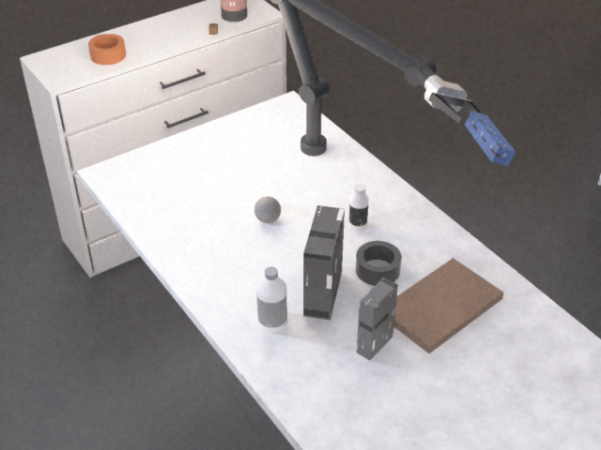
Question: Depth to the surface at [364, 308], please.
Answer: 6.3 ft

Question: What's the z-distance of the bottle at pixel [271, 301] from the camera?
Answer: 6.6 ft

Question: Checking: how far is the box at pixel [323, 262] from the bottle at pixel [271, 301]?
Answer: 0.5 ft

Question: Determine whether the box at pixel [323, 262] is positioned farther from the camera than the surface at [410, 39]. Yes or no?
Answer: no

